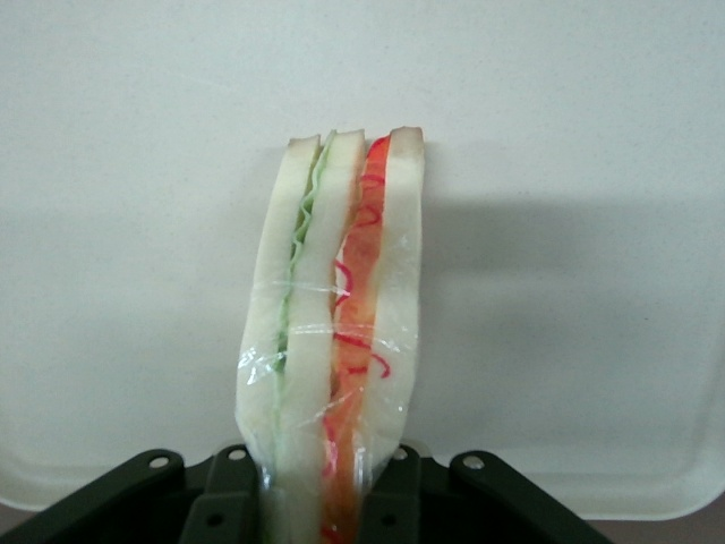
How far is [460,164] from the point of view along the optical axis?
17.8 centimetres

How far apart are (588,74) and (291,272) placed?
137 mm

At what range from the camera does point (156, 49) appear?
16.9 cm

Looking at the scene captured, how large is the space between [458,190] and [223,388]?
143mm

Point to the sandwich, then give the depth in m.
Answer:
(335, 319), 0.117 m

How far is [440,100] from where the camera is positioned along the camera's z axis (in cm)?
17.1

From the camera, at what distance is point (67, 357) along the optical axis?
21.0 cm

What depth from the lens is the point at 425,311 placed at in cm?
19.7

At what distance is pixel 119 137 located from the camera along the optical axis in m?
0.179

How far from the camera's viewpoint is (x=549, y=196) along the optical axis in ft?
0.593

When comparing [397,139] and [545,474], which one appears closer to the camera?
[397,139]

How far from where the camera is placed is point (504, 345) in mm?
201

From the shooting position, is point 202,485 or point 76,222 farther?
point 76,222

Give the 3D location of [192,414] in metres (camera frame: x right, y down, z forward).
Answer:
(-0.086, 0.068, 0.218)

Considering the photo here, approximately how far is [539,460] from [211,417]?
166 millimetres

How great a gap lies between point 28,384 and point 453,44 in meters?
0.249

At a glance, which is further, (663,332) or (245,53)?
(663,332)

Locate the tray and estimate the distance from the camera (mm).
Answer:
(589, 170), 177 mm

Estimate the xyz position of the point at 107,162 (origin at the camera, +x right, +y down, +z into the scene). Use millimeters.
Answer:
(-108, -48, 182)
